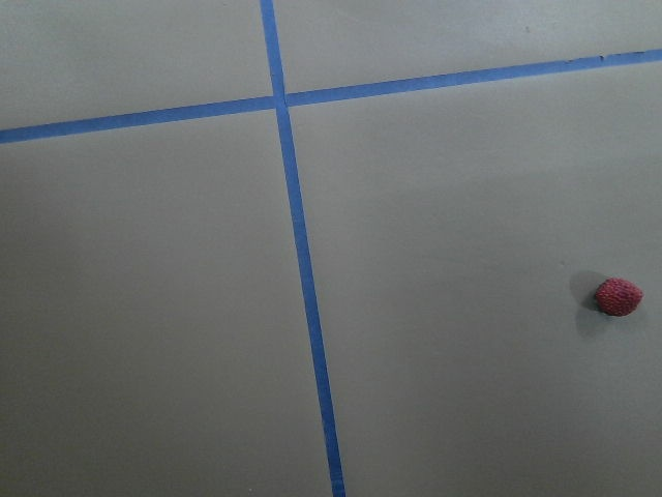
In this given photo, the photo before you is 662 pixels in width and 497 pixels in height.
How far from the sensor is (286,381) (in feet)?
1.238

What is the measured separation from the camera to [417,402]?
0.385 metres

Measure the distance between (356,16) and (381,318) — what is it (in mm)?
241

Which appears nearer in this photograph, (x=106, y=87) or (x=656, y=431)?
(x=106, y=87)

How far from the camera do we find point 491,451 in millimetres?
389

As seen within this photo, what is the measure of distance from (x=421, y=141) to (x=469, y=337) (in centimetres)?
16.2

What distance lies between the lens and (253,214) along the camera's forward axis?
14.80 inches

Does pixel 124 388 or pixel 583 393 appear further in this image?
pixel 583 393

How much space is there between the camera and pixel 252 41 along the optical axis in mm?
376

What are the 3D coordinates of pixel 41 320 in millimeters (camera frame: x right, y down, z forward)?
(-220, 52, 364)

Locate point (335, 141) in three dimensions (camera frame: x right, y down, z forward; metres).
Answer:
(0.003, -0.087, 0.381)

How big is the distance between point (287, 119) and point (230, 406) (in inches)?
8.99

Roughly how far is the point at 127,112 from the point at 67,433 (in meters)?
0.249

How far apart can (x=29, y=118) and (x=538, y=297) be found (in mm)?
422

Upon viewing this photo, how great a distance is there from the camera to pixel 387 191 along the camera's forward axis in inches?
15.10

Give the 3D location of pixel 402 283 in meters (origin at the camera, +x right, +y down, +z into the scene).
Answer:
(0.057, 0.025, 0.384)

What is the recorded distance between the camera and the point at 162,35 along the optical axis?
1.218 feet

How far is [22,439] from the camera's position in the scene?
36.3 cm

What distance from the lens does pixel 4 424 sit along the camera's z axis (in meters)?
0.362

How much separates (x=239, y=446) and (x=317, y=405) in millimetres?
68
